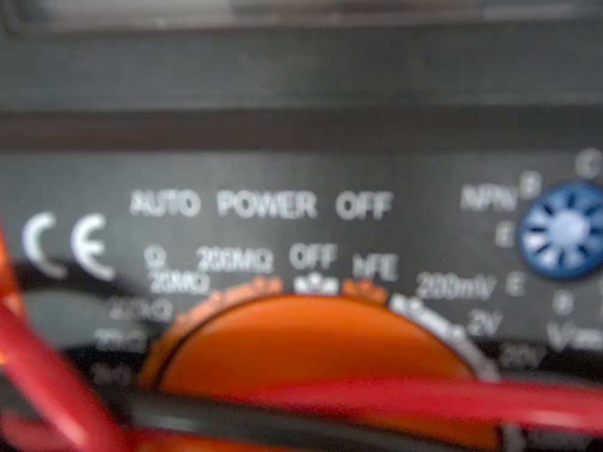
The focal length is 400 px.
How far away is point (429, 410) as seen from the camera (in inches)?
1.99

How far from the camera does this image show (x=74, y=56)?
0.167 feet

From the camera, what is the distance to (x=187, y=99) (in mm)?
51

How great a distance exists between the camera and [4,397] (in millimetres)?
60

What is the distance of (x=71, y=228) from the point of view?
54 mm

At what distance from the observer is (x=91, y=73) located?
5.1 cm

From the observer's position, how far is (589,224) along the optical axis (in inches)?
1.81

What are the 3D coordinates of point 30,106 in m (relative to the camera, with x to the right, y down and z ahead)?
(-0.034, -0.014, 0.053)

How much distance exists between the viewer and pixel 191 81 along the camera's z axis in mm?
50

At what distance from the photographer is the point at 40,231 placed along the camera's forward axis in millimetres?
55
